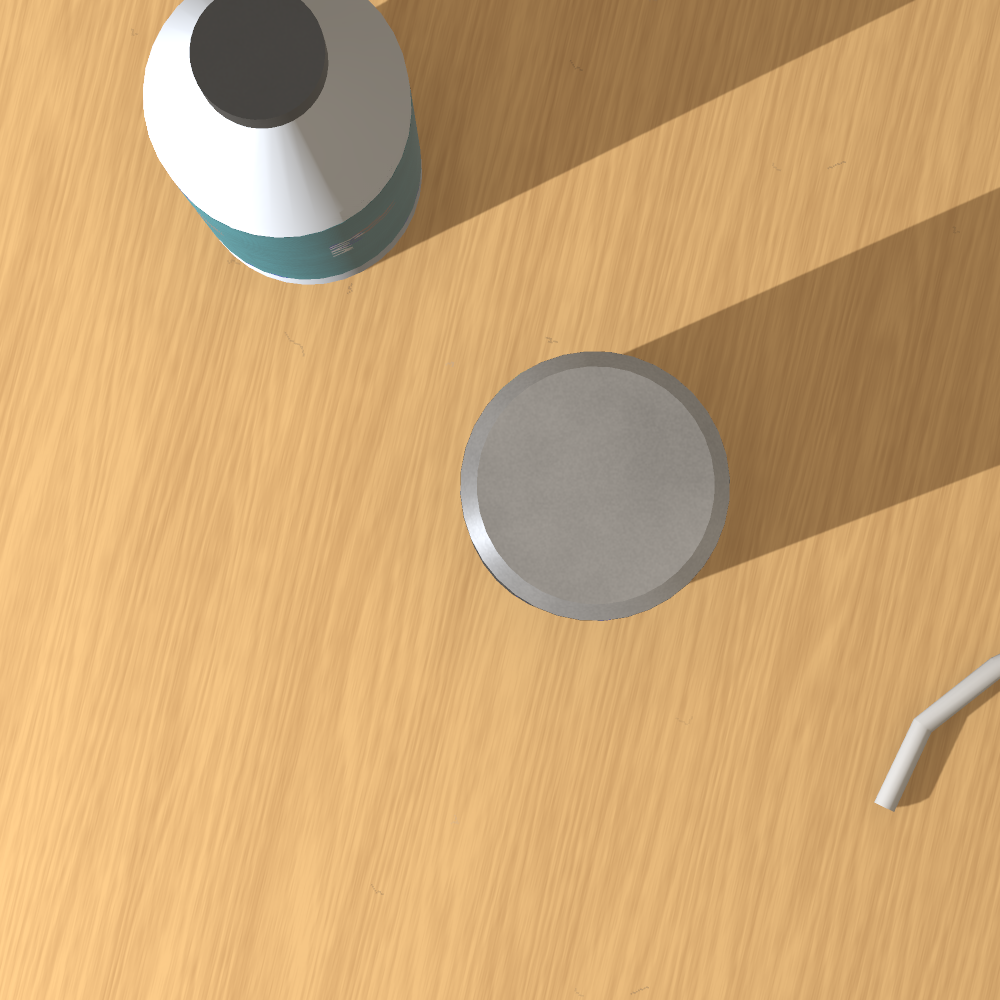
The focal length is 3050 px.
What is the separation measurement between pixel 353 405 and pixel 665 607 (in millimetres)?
105

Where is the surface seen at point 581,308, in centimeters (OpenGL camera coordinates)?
(2.3, 5.4, -86.5)

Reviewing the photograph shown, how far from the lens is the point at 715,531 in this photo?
74.4 centimetres

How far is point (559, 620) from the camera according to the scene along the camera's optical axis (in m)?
0.86

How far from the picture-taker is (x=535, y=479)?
74.1 cm

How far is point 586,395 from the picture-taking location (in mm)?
742

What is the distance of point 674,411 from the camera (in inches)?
29.21

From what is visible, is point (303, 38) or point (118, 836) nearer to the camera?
point (303, 38)

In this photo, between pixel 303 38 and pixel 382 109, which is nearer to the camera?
pixel 303 38

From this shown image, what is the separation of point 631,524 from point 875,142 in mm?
181

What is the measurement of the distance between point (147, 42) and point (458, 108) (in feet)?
0.30

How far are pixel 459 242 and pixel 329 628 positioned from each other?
116 millimetres

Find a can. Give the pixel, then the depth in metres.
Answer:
(594, 486), 0.741 metres

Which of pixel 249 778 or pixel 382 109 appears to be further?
pixel 249 778

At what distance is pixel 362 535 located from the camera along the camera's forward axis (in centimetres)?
86.3

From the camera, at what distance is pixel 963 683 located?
0.86 metres

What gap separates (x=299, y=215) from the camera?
2.382 feet

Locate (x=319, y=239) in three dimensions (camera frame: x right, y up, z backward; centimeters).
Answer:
(-4.5, 6.5, -76.3)
